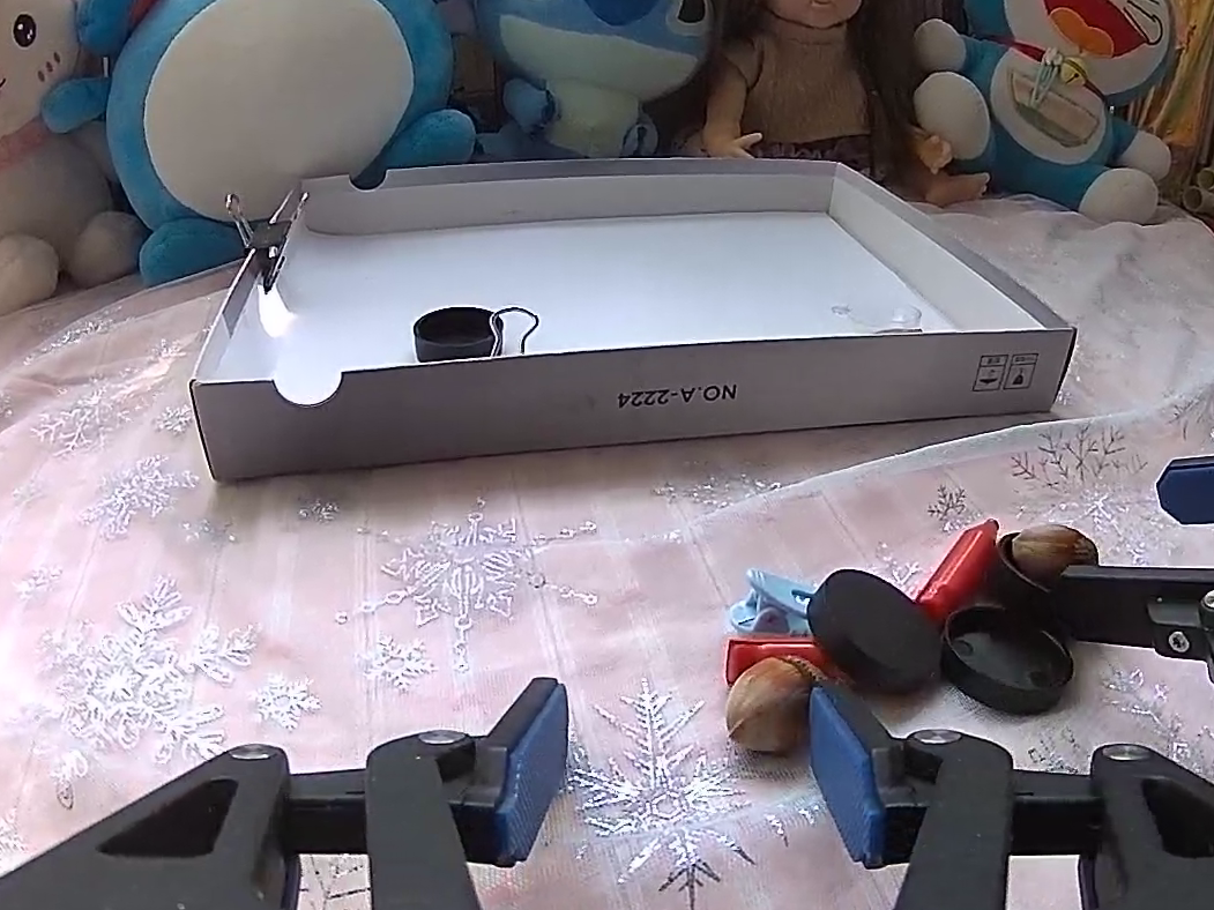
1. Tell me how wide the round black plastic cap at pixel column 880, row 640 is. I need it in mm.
Around 33 mm, I'd say.
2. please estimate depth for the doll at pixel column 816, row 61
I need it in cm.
Close to 50.3 cm.
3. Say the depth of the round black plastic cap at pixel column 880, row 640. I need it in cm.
Approximately 18.5 cm.
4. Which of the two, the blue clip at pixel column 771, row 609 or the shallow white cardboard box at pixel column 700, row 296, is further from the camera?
The shallow white cardboard box is deeper.
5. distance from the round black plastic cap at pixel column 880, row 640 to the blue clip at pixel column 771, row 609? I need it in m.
Approximately 0.026 m.
